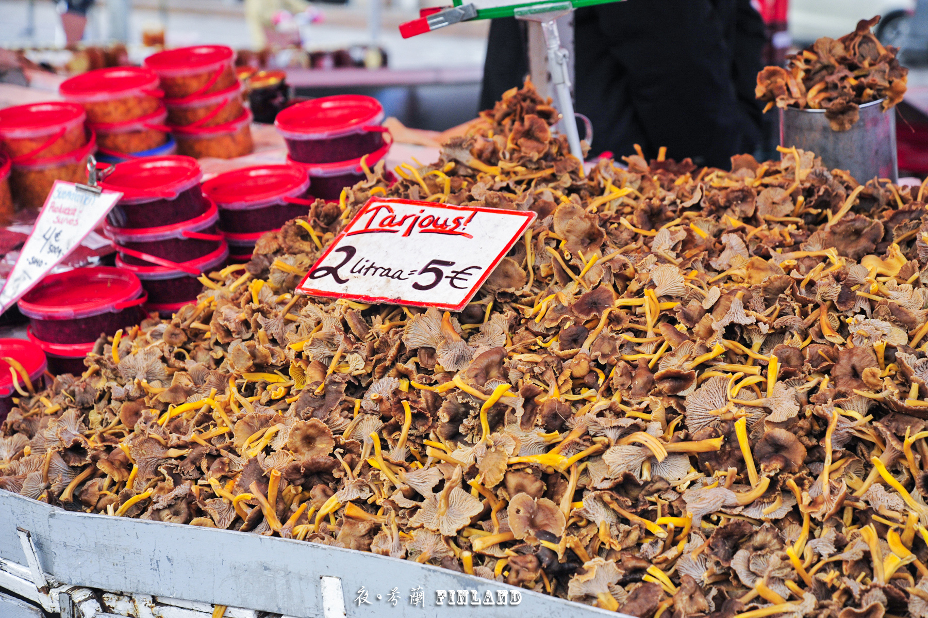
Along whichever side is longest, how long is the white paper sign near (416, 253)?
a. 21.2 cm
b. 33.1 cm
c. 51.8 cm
a.

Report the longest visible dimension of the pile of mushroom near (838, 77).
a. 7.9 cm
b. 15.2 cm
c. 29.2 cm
b.

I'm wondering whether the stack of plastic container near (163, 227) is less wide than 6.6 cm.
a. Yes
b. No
b.

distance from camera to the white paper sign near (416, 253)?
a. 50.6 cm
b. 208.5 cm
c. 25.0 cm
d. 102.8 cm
d.

